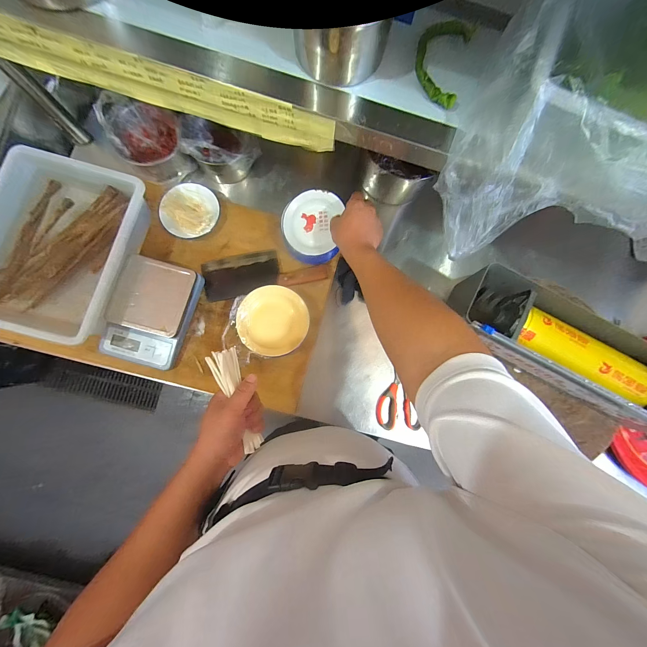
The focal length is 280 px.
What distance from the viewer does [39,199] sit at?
60.9cm

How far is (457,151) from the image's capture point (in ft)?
1.281

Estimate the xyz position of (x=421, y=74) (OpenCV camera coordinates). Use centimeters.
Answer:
(14.2, -36.3, 40.1)

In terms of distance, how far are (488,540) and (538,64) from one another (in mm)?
487

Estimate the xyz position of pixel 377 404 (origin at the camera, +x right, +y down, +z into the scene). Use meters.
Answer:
(0.128, 0.191, 0.650)

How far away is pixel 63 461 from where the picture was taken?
50.54 inches

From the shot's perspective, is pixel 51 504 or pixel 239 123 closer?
pixel 239 123

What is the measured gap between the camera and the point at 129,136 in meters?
0.651

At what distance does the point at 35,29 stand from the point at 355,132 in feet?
1.665

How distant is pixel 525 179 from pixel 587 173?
0.066 m

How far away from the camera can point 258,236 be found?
2.203ft

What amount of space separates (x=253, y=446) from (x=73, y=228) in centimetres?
61.1

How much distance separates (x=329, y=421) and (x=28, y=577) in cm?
145.6

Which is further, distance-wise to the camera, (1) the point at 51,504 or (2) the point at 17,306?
(1) the point at 51,504

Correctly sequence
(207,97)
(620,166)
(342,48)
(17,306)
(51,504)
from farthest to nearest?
(51,504) > (17,306) > (207,97) > (342,48) > (620,166)

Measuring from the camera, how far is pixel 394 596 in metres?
0.173

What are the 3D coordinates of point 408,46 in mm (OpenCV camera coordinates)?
(127, -415, 414)

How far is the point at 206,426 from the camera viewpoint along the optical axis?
378mm

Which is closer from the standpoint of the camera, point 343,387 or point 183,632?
point 183,632

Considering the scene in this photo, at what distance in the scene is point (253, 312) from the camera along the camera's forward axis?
0.591m

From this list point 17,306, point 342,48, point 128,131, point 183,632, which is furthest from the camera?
point 128,131

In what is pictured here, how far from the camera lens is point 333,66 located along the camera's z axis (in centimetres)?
40.9

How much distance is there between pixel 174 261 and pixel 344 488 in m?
0.595
